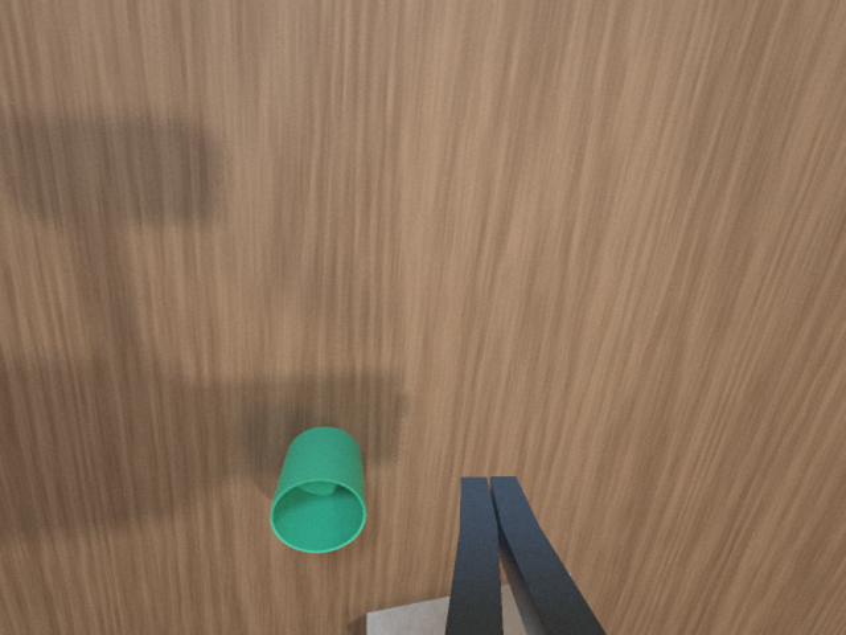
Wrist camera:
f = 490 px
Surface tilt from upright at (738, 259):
90°
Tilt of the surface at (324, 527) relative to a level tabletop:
88°
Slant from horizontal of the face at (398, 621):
90°
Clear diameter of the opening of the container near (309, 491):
0.04 metres
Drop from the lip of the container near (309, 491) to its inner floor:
0.03 metres
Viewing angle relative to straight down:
23°
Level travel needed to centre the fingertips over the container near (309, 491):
0.07 metres
